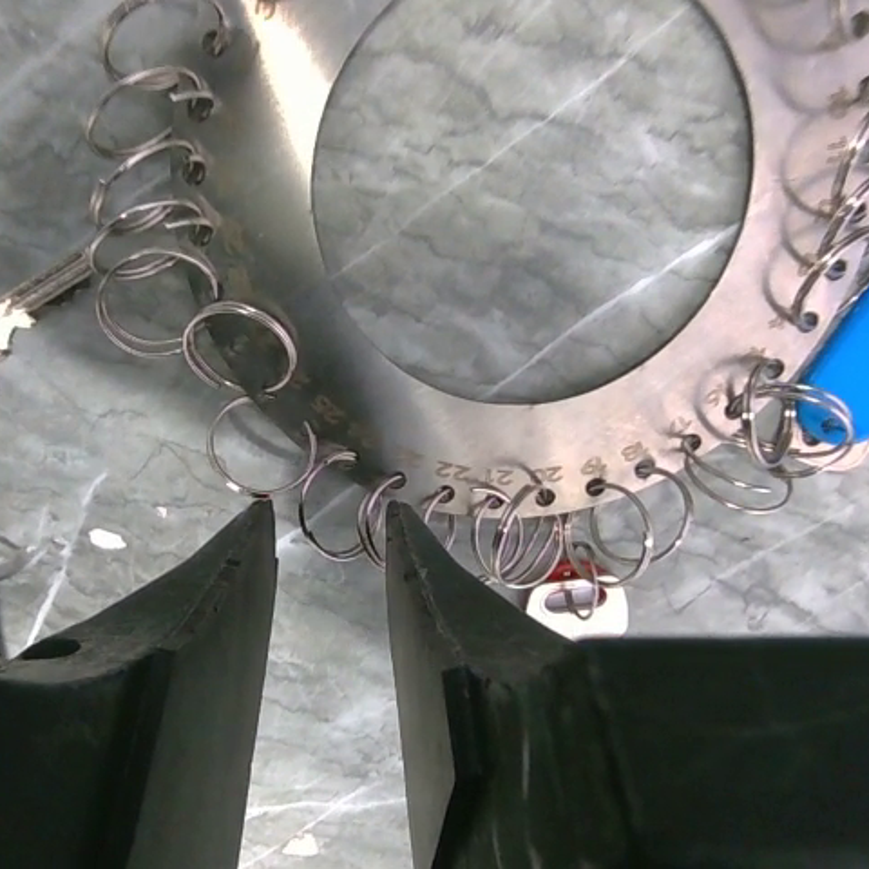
Suppose the image is cut in two down the middle and only the right piece is saved. Is the blue-tagged key at (868, 362) in the saved piece?
Answer:
yes
Where would you grab the blue-tagged key at (868, 362), its right or left side, to pull it out toward the nearest side edge of the image?
Answer:
right
